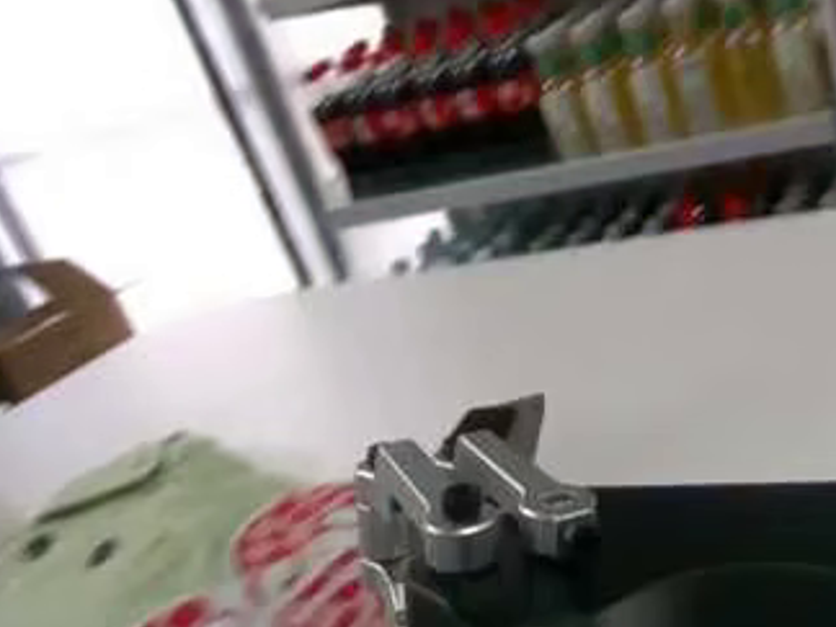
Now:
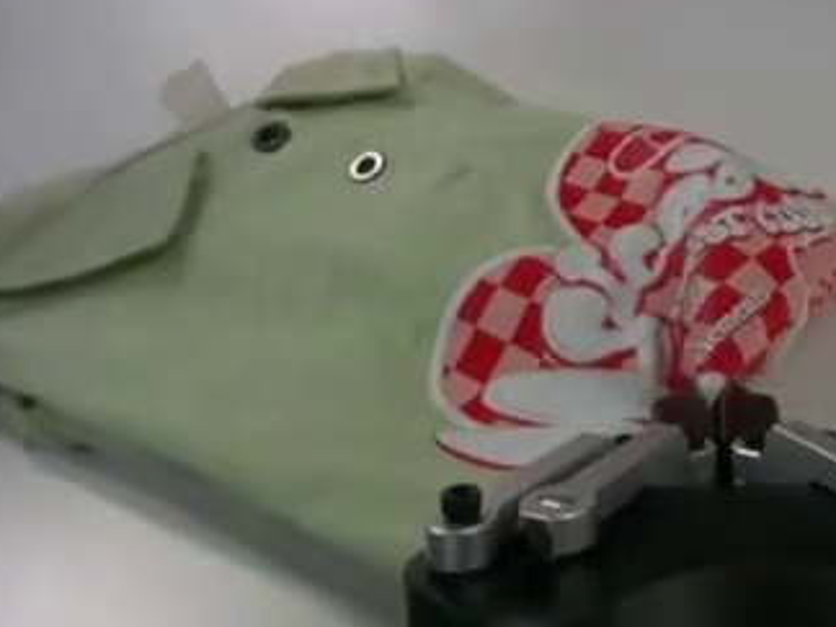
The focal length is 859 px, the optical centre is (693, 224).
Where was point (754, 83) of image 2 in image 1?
[655, 359]
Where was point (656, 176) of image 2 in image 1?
hidden
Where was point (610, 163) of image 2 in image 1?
hidden
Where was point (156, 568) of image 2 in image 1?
out of view
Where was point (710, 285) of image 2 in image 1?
hidden
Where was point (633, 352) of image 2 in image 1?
out of view
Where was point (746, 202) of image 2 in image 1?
hidden
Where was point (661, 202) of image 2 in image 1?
hidden
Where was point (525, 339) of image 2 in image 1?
out of view
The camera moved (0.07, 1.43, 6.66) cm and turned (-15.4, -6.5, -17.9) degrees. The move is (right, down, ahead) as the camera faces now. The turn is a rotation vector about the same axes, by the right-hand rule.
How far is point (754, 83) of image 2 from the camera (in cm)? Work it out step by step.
In image 1: (655, 359)
Lens distortion: small
Without the rotation = (655, 359) rotated by (15.4, 6.5, 17.9) degrees = (748, 127)
Parallax in y = 127 - 83 = 44 px
Pixels from centre = 127 - 224 = -97 px
Depth = (focal length * move down - pixels from centre * move ahead) / parallax = (859 * 1.43 - (-97) * 6.66) / 44 = (1228.37 - (-646.02)) / 44 = 1874.39 / 44 = 42.6 cm
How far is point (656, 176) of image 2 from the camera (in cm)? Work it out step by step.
In image 1: hidden, so can't triangulate
Estimated depth ≈ 27.7 cm
